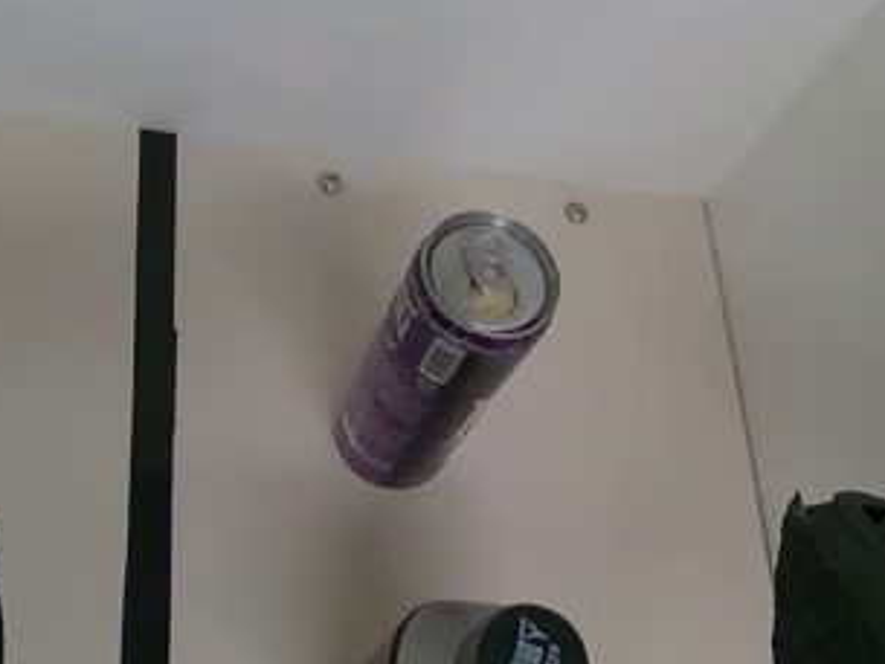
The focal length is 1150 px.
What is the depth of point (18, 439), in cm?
49.9
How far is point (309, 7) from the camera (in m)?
0.517
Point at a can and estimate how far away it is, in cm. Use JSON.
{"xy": [477, 297], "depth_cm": 42.0}
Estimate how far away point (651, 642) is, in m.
0.557
